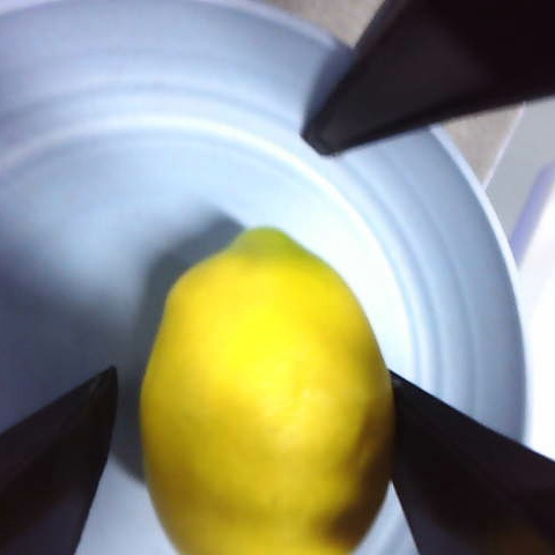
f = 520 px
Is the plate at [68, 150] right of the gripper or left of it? Left for the plate at [68, 150].
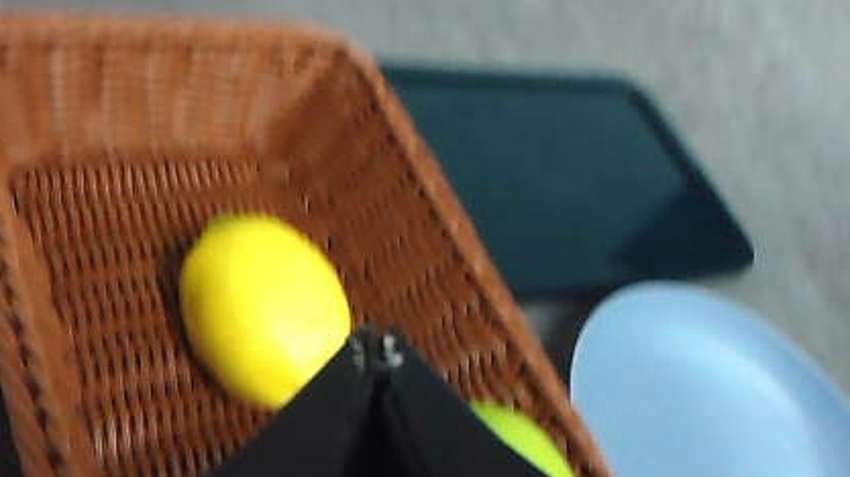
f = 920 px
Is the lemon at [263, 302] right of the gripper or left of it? Left for the lemon at [263, 302].
